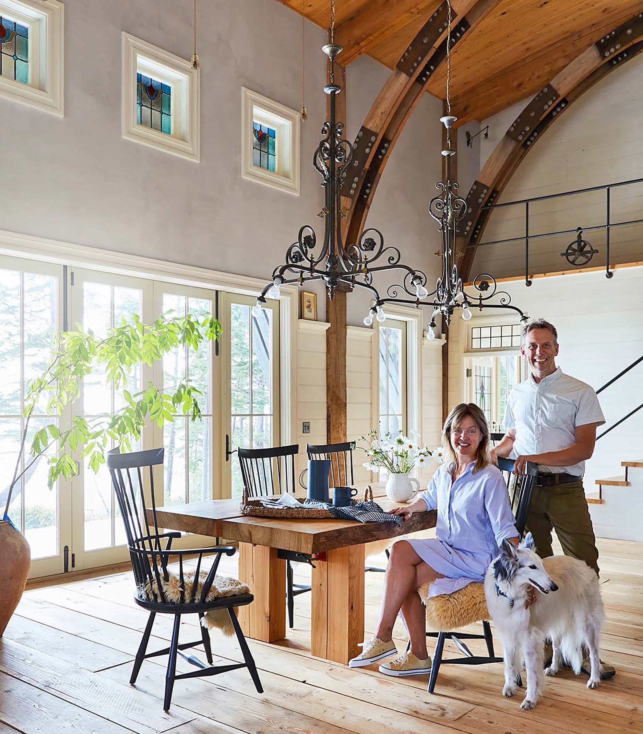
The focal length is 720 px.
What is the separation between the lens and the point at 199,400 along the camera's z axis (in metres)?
5.64

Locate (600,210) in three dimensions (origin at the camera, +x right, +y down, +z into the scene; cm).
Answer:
(307, -172, 791)

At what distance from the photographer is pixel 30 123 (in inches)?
177

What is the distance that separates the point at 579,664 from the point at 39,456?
125 inches

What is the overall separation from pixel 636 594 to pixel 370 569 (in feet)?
5.48

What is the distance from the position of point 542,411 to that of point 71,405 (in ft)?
10.1

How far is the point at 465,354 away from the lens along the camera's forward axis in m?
8.30

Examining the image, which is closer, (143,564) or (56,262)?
(143,564)

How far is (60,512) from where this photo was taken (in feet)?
15.6

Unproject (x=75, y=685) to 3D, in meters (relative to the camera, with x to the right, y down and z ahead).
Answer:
(-1.02, 1.33, 3.01)

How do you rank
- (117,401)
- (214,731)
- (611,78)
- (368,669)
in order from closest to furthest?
(214,731), (368,669), (117,401), (611,78)

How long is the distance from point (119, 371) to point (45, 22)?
7.56ft

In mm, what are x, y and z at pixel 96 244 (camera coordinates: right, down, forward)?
(-1522, -828, 4867)

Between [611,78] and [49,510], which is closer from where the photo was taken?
[49,510]

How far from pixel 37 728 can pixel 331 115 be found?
9.15ft

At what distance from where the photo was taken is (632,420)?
7.17 meters

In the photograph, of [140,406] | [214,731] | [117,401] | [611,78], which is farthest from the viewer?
[611,78]

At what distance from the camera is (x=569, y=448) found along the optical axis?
3.32 m

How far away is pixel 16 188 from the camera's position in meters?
4.45

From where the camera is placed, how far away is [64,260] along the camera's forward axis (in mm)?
4715

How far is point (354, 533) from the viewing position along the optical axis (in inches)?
122

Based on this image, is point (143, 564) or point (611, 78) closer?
point (143, 564)

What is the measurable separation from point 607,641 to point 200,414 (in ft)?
9.69
